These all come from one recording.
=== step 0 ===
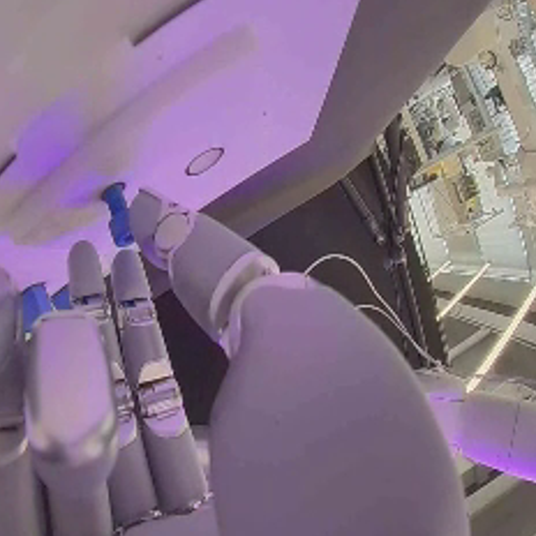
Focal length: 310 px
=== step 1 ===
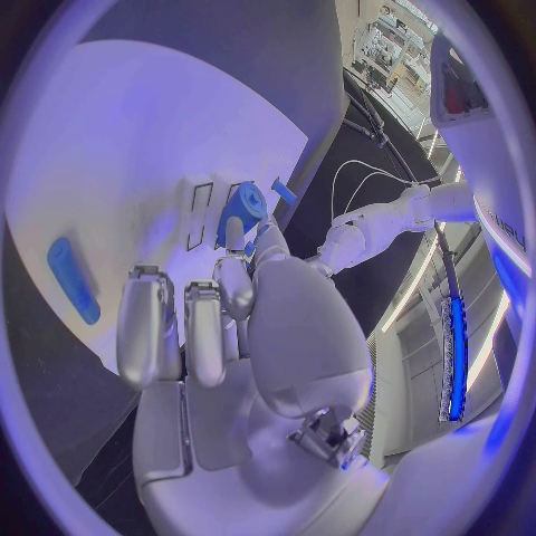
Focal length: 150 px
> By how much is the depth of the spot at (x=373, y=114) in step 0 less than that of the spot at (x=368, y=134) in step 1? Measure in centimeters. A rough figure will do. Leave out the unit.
18
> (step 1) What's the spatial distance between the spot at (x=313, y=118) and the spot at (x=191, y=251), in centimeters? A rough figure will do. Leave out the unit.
28
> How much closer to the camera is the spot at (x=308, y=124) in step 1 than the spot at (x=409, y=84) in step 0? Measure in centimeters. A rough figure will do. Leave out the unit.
5
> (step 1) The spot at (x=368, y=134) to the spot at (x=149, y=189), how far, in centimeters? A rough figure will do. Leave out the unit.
80
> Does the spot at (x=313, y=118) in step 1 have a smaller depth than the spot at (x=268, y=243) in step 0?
Yes
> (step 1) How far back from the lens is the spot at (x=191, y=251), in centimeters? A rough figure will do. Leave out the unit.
15
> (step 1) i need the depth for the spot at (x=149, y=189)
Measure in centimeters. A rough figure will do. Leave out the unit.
7
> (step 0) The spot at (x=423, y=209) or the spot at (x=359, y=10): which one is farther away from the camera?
spot at (x=423, y=209)
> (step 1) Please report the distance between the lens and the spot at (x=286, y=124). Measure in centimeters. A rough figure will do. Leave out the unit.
16
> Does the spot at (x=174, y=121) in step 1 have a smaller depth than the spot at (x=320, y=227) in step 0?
Yes
